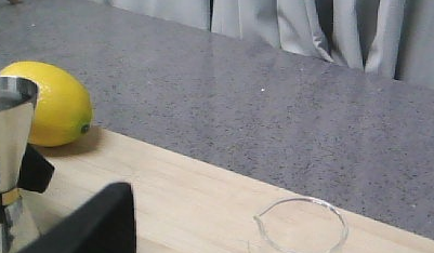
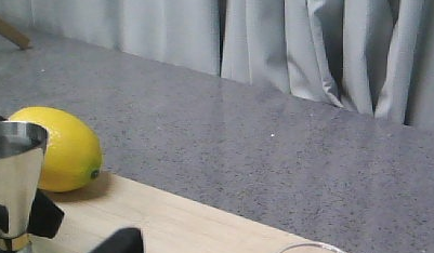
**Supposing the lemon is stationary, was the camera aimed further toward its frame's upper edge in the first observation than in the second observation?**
no

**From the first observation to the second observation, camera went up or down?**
up

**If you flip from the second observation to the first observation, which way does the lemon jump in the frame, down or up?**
up

